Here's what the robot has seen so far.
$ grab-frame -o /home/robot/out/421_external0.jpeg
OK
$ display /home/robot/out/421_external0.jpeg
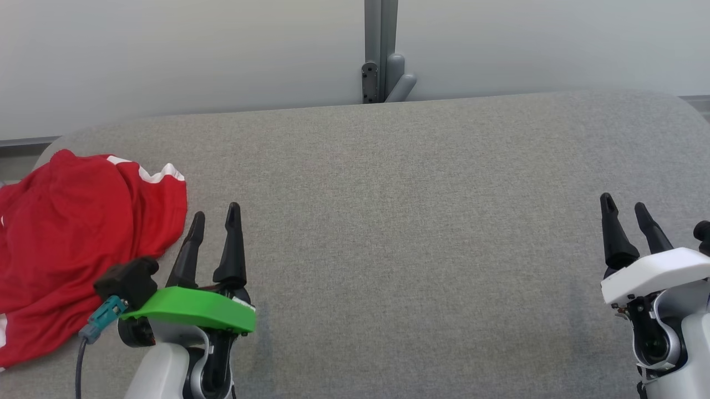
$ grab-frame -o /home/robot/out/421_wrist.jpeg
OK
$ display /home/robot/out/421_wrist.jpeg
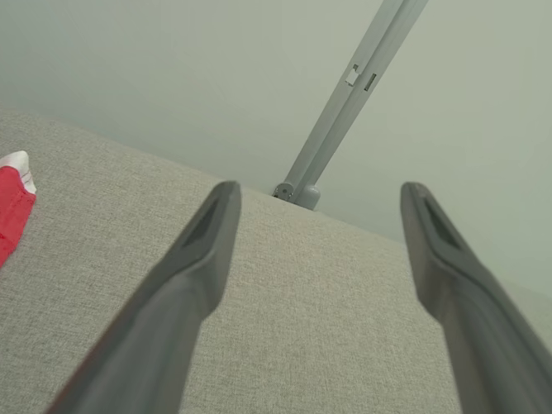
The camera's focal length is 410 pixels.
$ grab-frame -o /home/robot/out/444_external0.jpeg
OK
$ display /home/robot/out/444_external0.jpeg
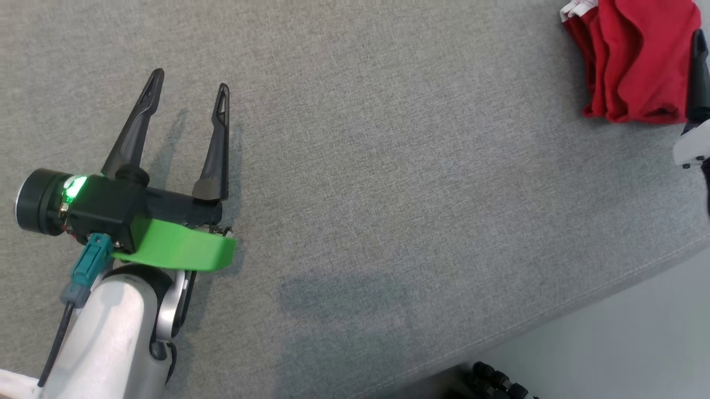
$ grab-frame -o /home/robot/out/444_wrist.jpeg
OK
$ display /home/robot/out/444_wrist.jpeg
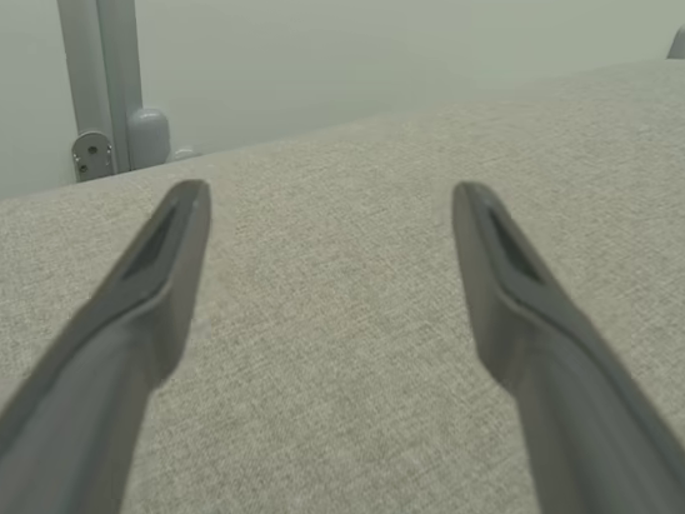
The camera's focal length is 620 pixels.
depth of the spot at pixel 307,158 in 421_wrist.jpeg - 77.5 centimeters
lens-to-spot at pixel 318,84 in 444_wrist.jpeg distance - 69.1 centimeters
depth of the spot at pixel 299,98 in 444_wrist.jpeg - 68.9 centimeters
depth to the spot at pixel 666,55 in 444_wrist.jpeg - 105.9 centimeters
